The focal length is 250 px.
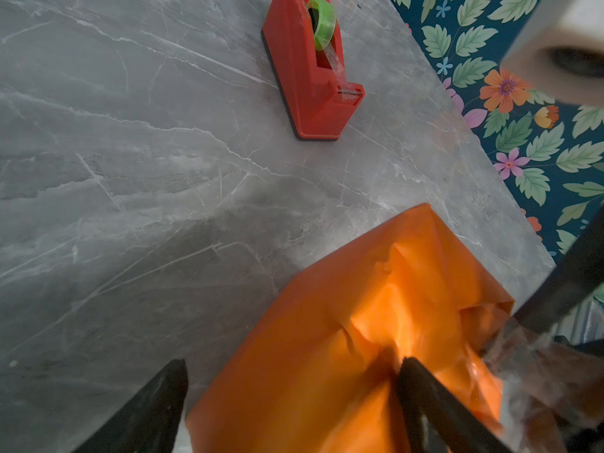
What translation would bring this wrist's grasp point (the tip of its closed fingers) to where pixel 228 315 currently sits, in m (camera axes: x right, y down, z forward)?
(-0.053, 0.011, 0.092)

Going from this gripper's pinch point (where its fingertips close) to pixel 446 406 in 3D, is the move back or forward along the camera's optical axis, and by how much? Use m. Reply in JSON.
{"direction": "back", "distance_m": 0.026}

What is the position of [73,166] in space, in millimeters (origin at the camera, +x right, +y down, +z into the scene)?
(-158, -39, 172)

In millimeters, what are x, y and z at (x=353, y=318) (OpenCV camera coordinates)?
(18, 30, 90)

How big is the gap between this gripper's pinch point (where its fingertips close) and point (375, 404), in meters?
0.029

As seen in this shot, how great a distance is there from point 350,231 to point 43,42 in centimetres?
29.5

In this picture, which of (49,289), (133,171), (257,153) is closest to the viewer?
(49,289)

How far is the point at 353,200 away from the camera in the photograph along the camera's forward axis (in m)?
0.284

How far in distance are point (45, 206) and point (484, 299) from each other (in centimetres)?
25.2

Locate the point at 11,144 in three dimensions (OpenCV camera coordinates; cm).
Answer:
(-18.9, -5.0, 16.0)

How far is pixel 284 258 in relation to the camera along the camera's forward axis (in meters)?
0.222

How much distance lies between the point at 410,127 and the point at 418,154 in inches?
1.78

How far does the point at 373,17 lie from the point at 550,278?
528mm

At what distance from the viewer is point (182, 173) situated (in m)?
0.205

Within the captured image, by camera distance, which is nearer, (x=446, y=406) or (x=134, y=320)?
(x=446, y=406)

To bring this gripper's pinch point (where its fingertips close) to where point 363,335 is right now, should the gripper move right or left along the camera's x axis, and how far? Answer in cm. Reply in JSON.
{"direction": "right", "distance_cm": 2.3}

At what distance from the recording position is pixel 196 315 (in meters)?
0.177

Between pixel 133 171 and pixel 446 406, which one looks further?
pixel 133 171

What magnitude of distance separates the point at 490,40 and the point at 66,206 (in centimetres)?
74.1

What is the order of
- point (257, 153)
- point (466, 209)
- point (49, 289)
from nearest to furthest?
point (49, 289), point (257, 153), point (466, 209)

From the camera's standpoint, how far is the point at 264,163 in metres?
0.246

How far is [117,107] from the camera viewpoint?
199 millimetres

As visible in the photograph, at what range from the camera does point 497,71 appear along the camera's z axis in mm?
538

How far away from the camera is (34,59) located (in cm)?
18.3

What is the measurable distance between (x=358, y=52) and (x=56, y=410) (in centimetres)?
48.9

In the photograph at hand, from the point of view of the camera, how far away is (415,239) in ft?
0.367

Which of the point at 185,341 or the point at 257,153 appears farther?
the point at 257,153
